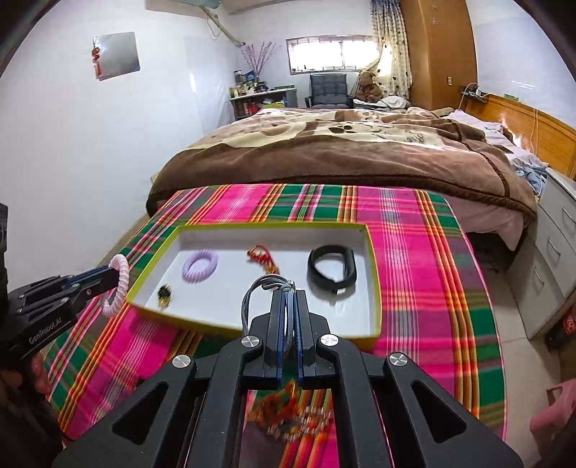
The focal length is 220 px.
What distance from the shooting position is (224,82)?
2.08m

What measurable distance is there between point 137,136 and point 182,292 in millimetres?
1607

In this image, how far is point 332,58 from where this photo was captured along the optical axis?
6.734 feet

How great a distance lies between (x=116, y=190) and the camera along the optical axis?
3.798 ft

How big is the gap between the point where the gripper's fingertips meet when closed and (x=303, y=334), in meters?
0.05

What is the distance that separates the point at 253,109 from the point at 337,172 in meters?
2.30

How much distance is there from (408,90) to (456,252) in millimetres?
2753

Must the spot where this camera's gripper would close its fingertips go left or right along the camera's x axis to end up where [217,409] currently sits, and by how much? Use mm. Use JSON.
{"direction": "left", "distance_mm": 19}

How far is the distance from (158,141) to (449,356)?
78.04 inches

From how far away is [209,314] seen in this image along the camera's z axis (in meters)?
0.23

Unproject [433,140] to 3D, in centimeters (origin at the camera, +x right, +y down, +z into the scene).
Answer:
(71.4, -49.0, 82.2)

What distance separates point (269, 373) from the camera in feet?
0.22

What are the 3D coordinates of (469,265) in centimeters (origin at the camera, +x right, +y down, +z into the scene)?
(24.5, 3.1, 22.0)

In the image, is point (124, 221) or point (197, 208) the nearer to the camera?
point (197, 208)

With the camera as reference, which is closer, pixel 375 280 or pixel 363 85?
pixel 375 280

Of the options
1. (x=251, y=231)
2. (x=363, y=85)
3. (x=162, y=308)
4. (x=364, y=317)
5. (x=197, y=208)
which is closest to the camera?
(x=364, y=317)

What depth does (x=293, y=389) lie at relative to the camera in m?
0.14

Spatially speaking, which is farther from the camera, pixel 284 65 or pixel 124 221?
pixel 284 65

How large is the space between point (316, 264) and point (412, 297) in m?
0.12

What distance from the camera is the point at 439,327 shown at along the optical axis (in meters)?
0.17

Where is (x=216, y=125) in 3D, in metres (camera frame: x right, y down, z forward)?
(-0.774, -1.284, 2.113)

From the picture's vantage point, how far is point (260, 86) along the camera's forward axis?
2.25m

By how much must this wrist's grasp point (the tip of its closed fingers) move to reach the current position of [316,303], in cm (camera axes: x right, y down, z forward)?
(3.1, 2.7, 9.3)

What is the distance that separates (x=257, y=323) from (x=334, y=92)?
284.2 centimetres

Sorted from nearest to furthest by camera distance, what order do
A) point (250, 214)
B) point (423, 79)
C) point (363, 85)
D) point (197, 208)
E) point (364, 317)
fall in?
point (364, 317) < point (250, 214) < point (197, 208) < point (423, 79) < point (363, 85)

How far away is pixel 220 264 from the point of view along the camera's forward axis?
28.7cm

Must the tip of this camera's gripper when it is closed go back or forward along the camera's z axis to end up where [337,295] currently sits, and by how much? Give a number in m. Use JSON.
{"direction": "forward", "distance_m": 0.097}
